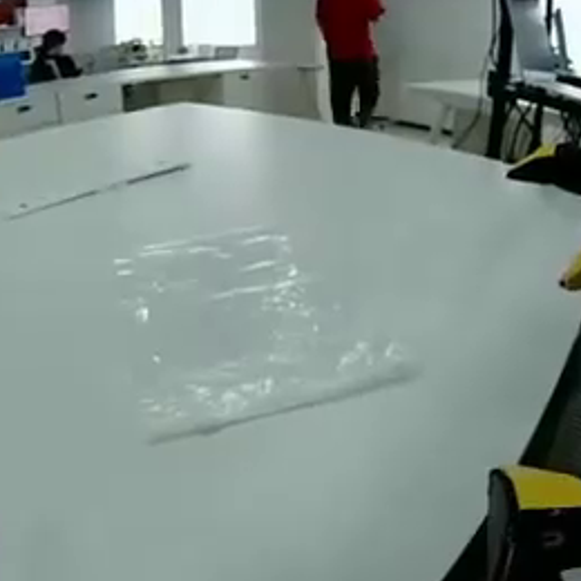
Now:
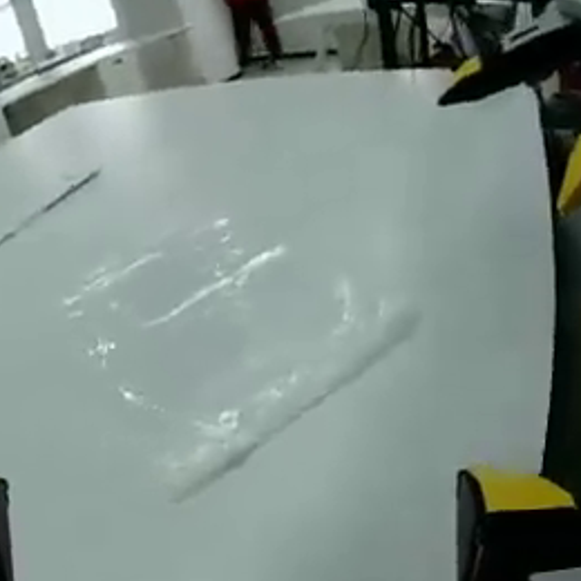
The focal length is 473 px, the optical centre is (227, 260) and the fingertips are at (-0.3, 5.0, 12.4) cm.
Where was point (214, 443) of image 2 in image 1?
[205, 412]
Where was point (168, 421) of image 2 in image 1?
[172, 382]
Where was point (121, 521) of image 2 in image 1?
[98, 449]
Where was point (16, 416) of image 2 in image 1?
[41, 341]
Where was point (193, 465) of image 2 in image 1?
[179, 421]
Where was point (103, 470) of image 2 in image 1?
[100, 405]
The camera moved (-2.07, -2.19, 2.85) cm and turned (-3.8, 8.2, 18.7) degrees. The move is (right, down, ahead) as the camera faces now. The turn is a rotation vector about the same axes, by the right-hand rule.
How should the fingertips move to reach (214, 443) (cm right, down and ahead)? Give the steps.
Same point in image 1: (205, 412)
Lens distortion: too large to triangulate
Depth by eye: about 24.3 cm
Right of the camera: about -0.7 cm
Down from the camera: about 9.9 cm
Offset = (right, down, depth) - fingertips = (-0.7, 9.9, 24.3) - (-0.3, 5.0, 12.4) = (-0.4, 4.9, 11.9) cm
Between the fingers? no
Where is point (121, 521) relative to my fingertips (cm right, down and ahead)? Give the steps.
Same point in image 1: (98, 449)
Lens distortion: too large to triangulate
Depth by eye: about 21.1 cm
Right of the camera: about -5.4 cm
Down from the camera: about 13.4 cm
Offset = (right, down, depth) - fingertips = (-5.4, 13.4, 21.1) - (-0.3, 5.0, 12.4) = (-5.1, 8.4, 8.7) cm
Between the fingers? no
